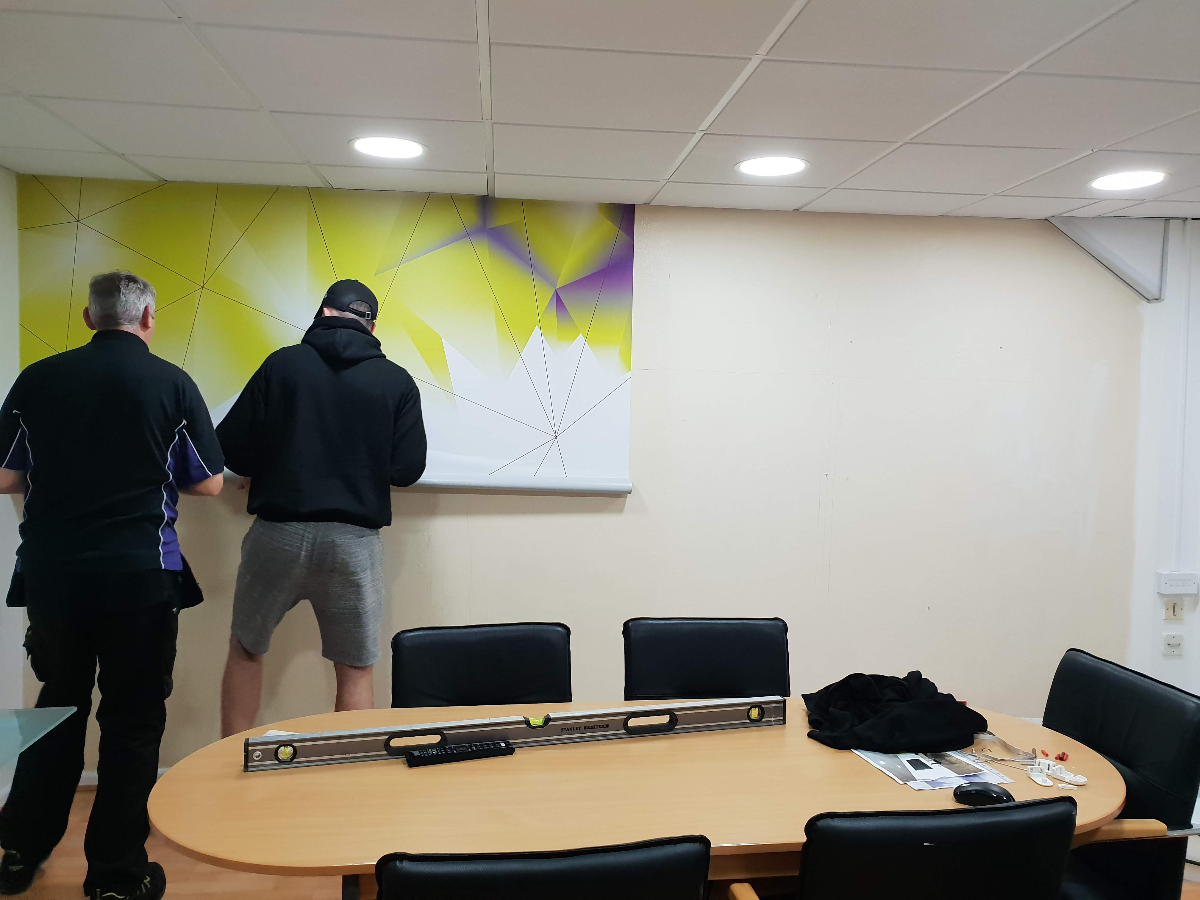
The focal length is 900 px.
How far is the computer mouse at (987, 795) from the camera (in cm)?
175.9
